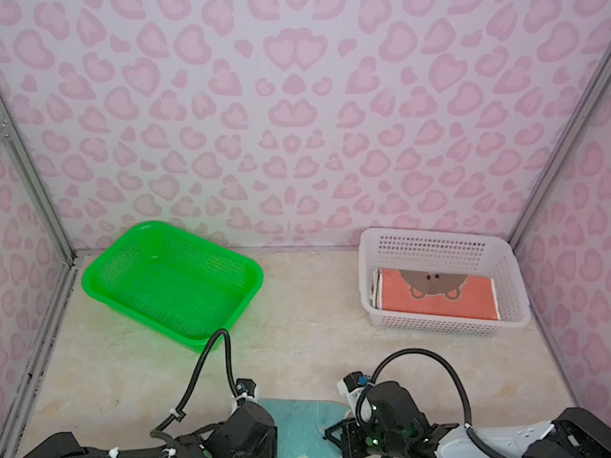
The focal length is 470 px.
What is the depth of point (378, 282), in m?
1.088
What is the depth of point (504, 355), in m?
1.034
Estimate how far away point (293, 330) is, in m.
1.078
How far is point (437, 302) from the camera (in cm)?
105.3
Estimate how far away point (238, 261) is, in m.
1.097
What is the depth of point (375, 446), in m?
0.782
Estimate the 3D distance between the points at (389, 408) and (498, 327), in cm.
42.1
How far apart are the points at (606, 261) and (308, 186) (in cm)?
64.7
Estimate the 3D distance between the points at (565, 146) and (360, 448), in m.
0.789
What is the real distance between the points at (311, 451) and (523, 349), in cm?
53.8
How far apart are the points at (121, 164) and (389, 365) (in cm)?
73.7
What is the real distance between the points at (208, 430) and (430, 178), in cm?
78.7
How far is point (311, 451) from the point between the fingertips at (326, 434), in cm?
5.2
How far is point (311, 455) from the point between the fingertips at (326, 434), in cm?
6.1
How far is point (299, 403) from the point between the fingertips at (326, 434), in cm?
7.8
